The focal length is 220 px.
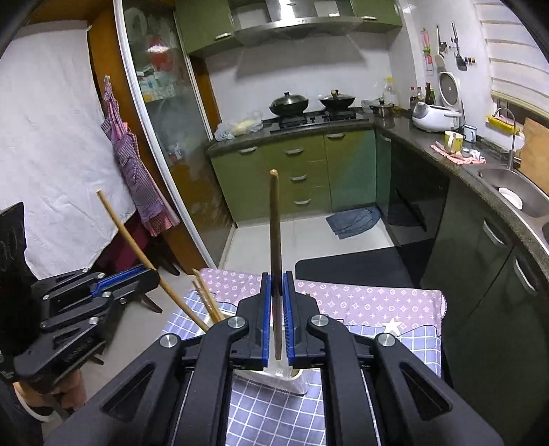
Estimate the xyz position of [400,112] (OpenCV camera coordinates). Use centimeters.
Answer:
(114.6, -101.1, 152.3)

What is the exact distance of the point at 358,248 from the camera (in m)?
1.509

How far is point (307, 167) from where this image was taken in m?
1.605

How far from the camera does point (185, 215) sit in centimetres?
121.1

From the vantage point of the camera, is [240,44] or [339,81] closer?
[240,44]

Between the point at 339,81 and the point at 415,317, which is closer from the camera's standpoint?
the point at 415,317

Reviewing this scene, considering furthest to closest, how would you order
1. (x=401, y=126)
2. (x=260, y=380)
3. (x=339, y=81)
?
1. (x=339, y=81)
2. (x=401, y=126)
3. (x=260, y=380)

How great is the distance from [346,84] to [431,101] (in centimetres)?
82.2

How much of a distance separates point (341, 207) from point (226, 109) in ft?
4.650

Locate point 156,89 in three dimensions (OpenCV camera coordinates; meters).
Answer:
(-0.705, -0.808, 0.966)

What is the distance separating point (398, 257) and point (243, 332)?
5.046 feet

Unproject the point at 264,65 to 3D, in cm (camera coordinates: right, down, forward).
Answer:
(-8.5, -143.5, 158.0)

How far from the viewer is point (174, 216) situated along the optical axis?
126.5 centimetres

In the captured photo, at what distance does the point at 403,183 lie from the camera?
1.118 meters

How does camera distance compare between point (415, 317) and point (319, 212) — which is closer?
point (415, 317)

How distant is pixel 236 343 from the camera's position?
0.070m

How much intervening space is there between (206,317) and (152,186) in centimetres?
94.3

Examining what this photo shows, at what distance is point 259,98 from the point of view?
5.808 ft

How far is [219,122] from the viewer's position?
1861mm

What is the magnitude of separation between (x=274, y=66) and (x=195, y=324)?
2.021 metres

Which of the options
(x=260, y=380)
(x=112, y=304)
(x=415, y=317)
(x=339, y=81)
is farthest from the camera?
(x=339, y=81)

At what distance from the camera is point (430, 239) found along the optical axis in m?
0.882

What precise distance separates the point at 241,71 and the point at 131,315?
7.676 ft
